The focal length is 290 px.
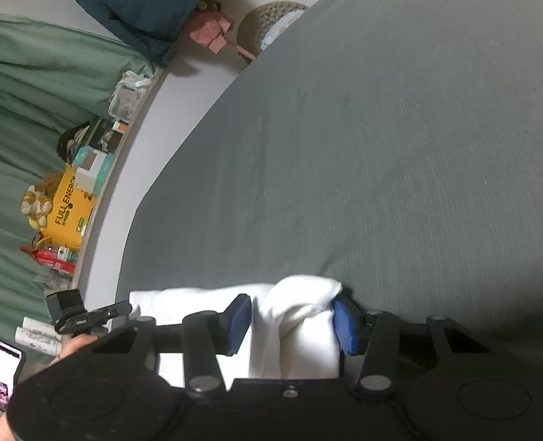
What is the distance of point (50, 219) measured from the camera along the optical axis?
1010 millimetres

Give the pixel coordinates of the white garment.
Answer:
[183, 300]

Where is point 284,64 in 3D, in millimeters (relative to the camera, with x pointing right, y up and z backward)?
(14, 201, -340)

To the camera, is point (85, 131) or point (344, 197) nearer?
point (344, 197)

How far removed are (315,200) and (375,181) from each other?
50 mm

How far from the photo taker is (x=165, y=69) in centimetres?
119.8

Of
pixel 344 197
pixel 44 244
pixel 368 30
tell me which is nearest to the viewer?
pixel 344 197

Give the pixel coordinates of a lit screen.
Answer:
(1, 370)

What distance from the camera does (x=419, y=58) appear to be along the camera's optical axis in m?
0.162

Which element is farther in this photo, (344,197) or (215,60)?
(215,60)

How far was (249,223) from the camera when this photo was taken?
0.265m

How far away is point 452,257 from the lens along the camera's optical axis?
0.358ft

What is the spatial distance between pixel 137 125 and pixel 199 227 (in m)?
0.891

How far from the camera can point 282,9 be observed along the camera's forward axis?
120.3cm

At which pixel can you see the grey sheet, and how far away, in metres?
(403,155), 0.152 metres

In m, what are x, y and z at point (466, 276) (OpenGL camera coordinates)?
(0.081, -0.023, -0.101)

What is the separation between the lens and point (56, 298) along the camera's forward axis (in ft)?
1.154

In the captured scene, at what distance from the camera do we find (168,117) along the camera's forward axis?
1.141 m

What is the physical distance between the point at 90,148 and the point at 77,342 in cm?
104.7

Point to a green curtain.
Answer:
(11, 116)

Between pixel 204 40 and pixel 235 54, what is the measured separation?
0.529m
